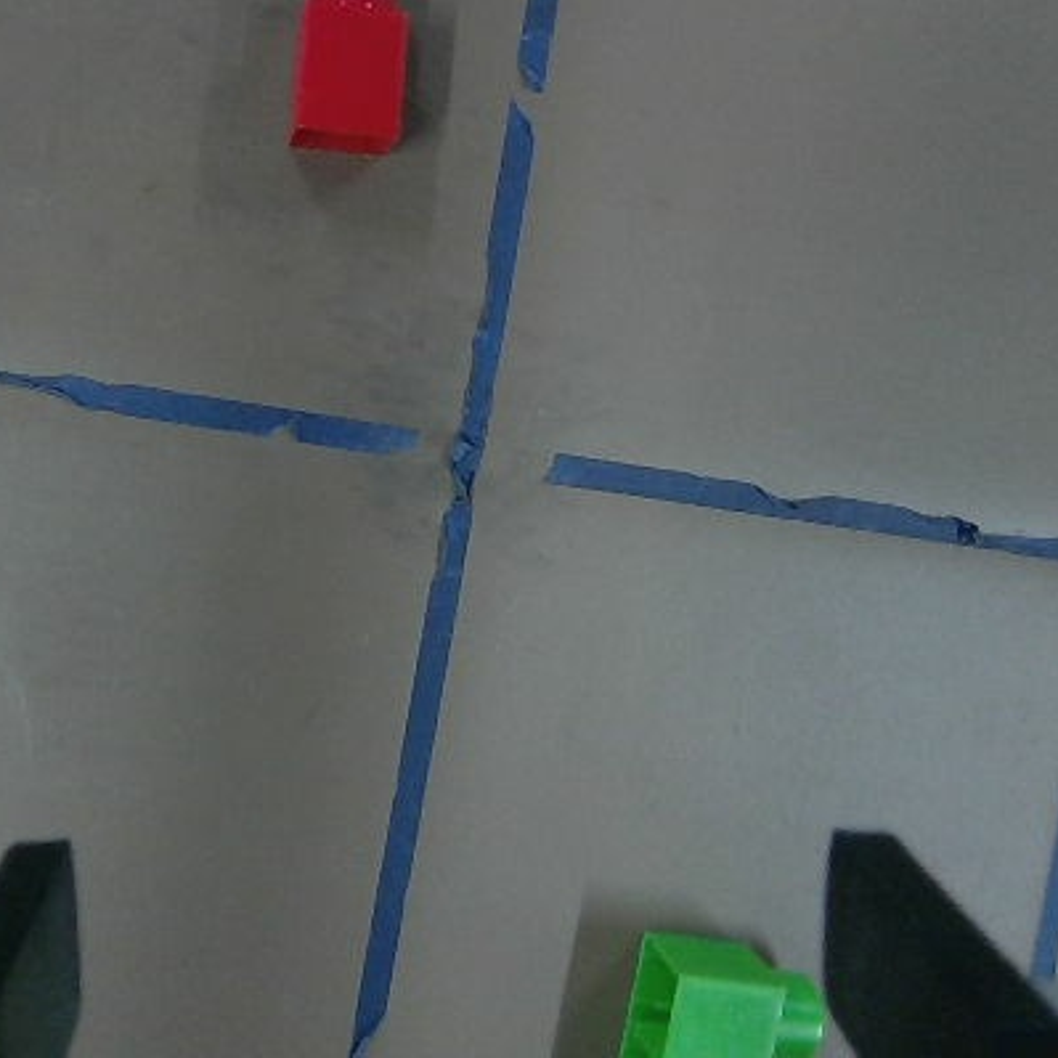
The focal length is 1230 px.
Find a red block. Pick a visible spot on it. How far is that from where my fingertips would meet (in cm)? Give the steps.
Where the fingertips would meet: pixel (443, 865), depth ≈ 16.0 cm
Red block: pixel (351, 78), depth ≈ 35.8 cm
Forward = object depth − fingertip depth = 35.8 − 16.0 = 19.8 cm
Right of the fingertips ≈ -1.2 cm
Down from the fingertips ≈ -15.7 cm
Straight-line distance = √(forward² + right² + down²) = √(19.8² + (-1.2)² + (-15.7)²) = 25.3 cm
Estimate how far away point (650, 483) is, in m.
0.412
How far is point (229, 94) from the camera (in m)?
0.386
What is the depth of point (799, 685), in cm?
42.3
